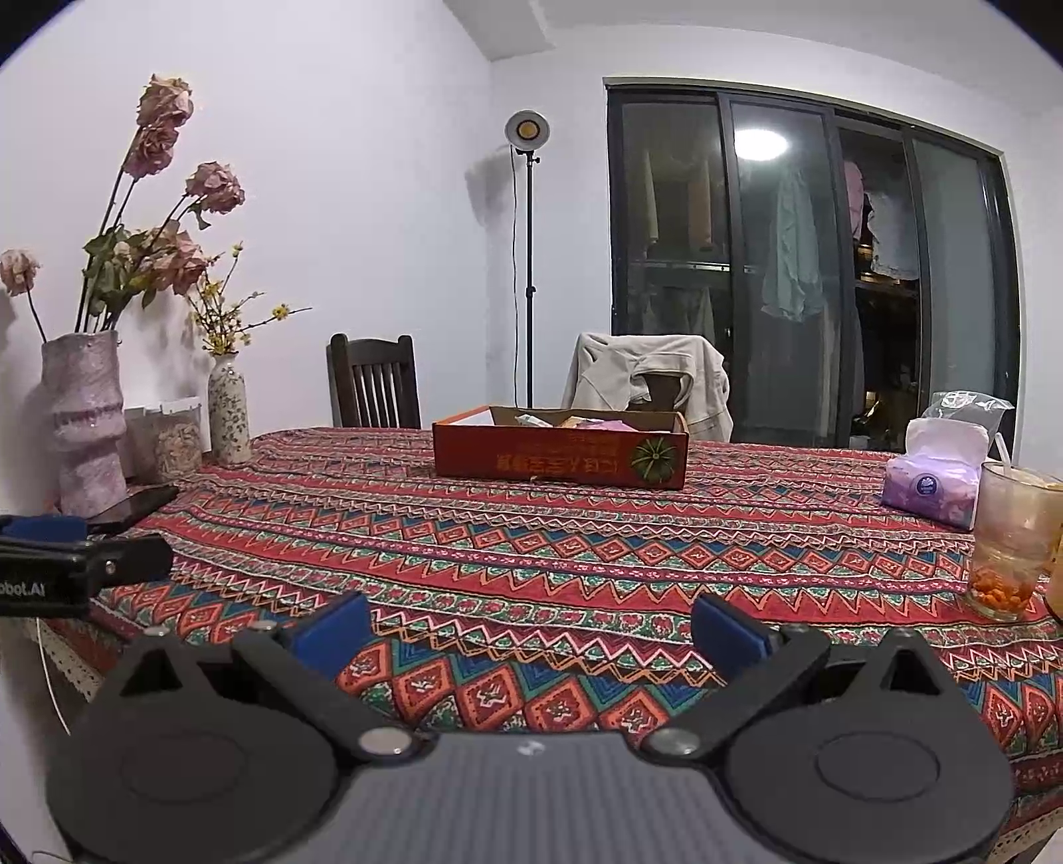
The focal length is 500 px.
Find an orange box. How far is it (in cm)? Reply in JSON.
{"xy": [648, 457], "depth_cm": 57.5}
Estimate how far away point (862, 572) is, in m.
0.33
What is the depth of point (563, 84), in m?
1.85
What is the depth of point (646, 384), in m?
1.52
